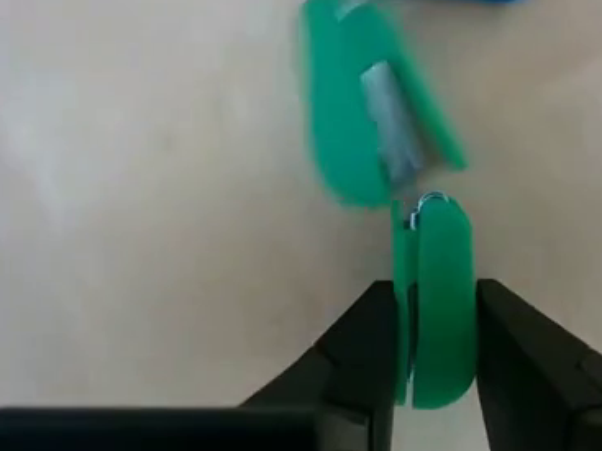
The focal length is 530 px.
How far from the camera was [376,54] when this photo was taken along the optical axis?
9.4 centimetres

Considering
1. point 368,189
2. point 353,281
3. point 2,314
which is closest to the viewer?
point 368,189

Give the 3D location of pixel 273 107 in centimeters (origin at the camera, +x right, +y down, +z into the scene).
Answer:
(-0.6, -2.5, 11.4)

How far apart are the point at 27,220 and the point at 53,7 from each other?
4.8 cm

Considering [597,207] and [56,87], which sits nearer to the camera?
[597,207]

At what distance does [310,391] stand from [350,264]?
54 mm

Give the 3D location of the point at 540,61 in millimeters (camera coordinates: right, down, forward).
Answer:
(48, -33, 99)

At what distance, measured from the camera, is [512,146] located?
0.338ft

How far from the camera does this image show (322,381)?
0.214 feet

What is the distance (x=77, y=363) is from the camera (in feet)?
0.444

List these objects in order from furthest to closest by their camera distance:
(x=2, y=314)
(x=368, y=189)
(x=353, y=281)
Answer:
(x=2, y=314), (x=353, y=281), (x=368, y=189)

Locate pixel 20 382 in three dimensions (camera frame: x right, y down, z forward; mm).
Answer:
(-67, 38, 140)

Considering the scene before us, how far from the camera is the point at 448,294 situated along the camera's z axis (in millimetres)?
86

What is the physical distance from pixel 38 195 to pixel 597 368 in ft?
0.397

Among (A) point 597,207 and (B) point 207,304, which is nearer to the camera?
(A) point 597,207

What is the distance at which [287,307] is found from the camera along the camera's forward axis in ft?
0.395

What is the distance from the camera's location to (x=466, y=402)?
0.114 m

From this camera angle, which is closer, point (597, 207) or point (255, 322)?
point (597, 207)

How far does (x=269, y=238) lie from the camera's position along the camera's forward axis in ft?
0.391

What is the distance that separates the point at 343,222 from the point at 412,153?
0.025 metres

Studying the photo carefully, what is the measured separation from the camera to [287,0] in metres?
0.110

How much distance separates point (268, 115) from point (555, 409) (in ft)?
0.266

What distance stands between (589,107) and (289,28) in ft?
0.208
